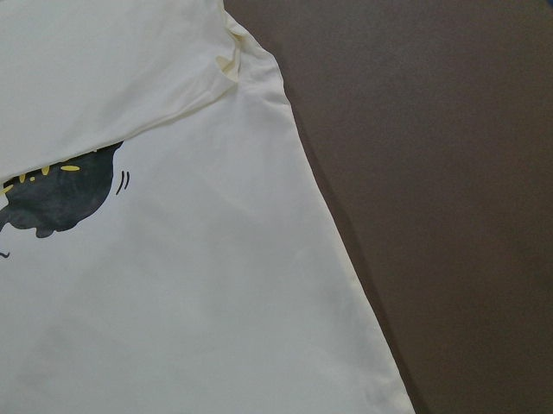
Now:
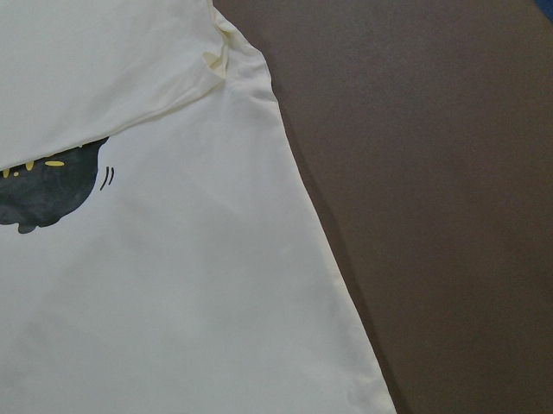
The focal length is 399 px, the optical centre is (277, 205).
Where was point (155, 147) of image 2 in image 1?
[170, 152]
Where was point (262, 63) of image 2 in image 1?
[274, 66]
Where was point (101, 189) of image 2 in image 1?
[117, 193]
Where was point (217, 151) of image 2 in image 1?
[231, 154]
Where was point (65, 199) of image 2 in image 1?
[81, 204]
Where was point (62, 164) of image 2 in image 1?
[77, 168]
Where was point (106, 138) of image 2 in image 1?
[121, 142]
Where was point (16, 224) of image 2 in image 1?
[34, 229]
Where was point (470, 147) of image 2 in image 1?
[485, 149]
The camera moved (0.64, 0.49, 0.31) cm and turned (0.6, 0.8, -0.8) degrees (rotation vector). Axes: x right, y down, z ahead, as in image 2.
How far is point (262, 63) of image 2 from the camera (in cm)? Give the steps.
Match in image 1: (274, 66)
Lens distortion: small
With the camera's turn undone = (274, 66) rotated by (-0.6, -0.8, 0.8) degrees = (270, 71)
Disparity in x = 270 − 262 = 8 px, too small to triangulate
Estimated depth ≈ 32.0 cm
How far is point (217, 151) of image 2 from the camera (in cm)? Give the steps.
Match in image 1: (231, 154)
Lens distortion: small
With the camera's turn undone = (231, 154) rotated by (-0.6, -0.8, 0.8) degrees = (226, 157)
Disparity in x = 226 − 217 = 9 px, too small to triangulate
Estimated depth ≈ 31.2 cm
